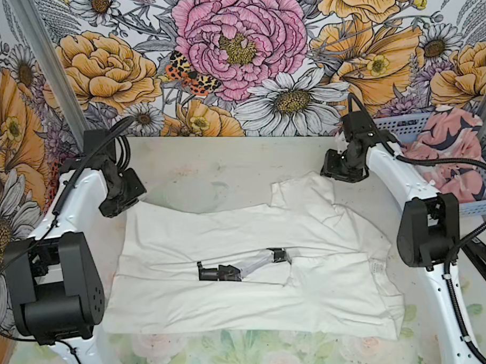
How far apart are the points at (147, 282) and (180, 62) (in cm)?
56.7
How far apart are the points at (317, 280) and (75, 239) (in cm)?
59.3
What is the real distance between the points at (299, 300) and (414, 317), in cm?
25.6
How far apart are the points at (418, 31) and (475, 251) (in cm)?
55.8
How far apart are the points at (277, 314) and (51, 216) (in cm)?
53.0
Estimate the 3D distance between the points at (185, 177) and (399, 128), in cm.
65.1
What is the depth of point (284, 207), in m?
1.073
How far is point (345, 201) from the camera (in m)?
1.096
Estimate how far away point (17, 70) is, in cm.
93.0
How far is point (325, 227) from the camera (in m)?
1.030
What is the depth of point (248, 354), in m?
0.842
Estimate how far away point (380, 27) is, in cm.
99.9
